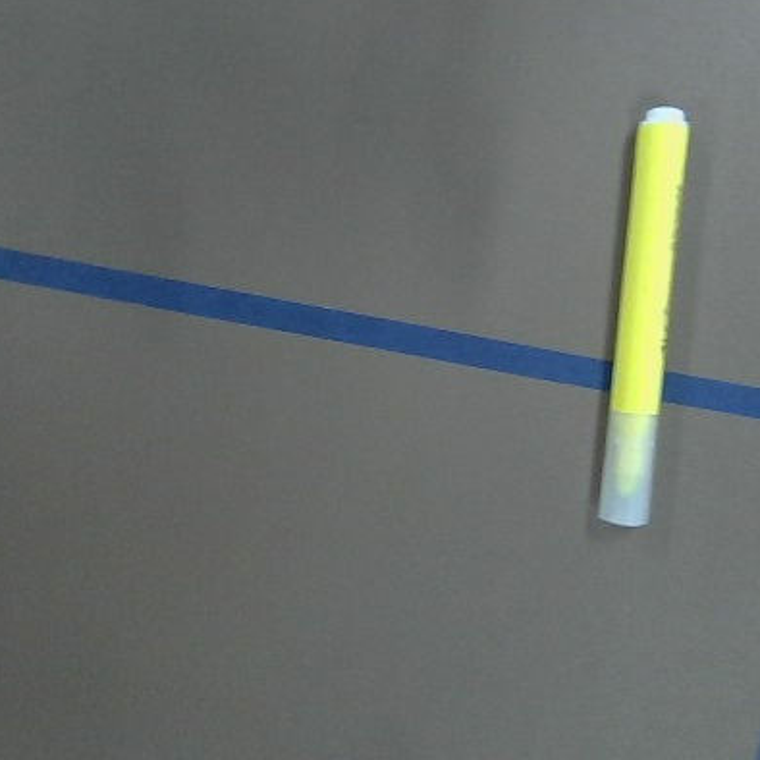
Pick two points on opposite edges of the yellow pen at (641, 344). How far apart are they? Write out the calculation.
True size ≈ 13.4 cm
Endpoints: (623, 525), (665, 107)
Size in the image = √((665 − 623)² + (525 − 107)²) = 420 px
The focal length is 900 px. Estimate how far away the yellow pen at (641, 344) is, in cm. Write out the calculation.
Distance = focal length × true size / size in the image = 900 × 13.4 / 420 = 28.7 cm
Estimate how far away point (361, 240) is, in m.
0.294
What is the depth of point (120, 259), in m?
0.292
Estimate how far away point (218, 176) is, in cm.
29.3
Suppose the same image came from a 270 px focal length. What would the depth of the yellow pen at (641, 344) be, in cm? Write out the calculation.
Distance = focal length × true size / size in the image = 270 × 13.4 / 420 = 8.6 cm
